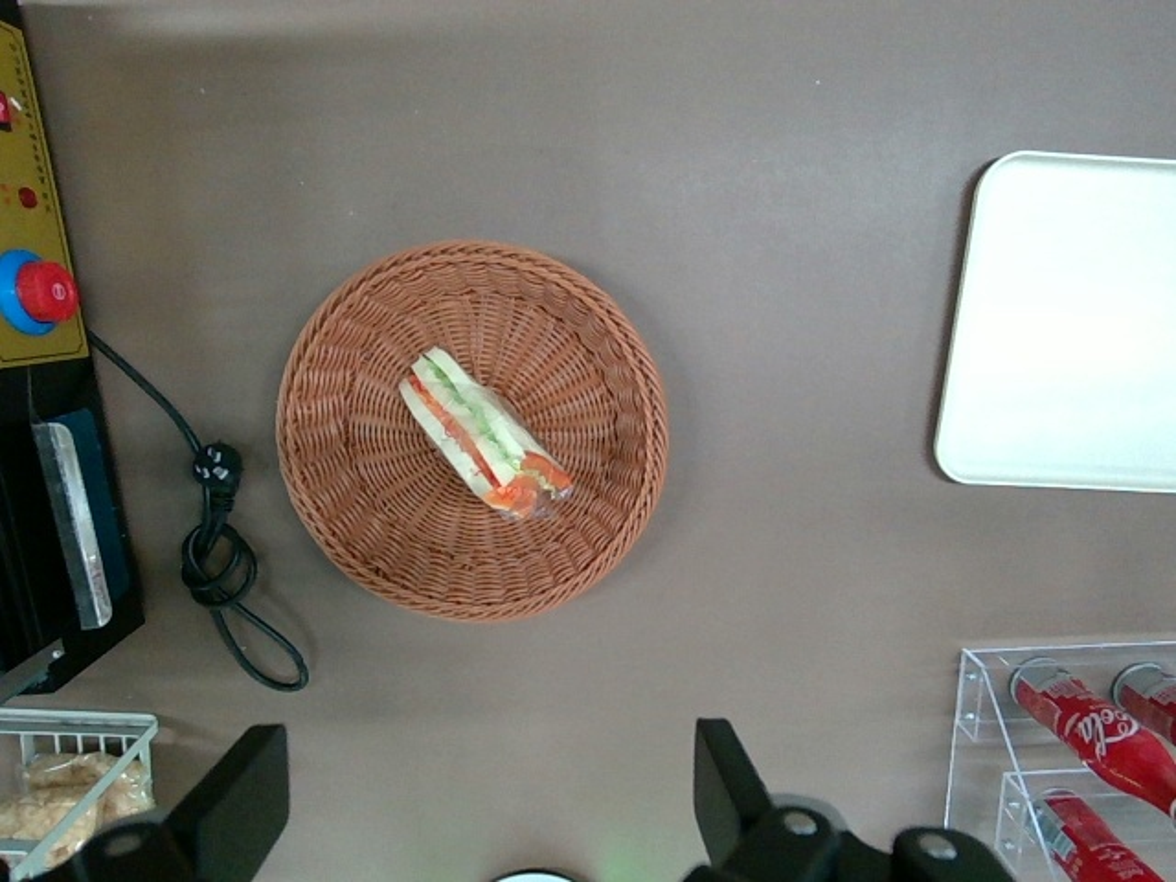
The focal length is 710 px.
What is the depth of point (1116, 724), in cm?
55.2
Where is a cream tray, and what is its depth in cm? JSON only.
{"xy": [1075, 322], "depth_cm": 58.4}
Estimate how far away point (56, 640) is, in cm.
49.1
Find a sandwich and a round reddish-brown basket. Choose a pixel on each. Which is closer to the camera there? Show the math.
Sandwich: pixel (480, 434), depth ~ 49.0 cm
Round reddish-brown basket: pixel (350, 497), depth ~ 56.6 cm
Compare the depths: 49.0 < 56.6
Closer to the camera: sandwich
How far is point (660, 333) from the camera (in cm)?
57.9
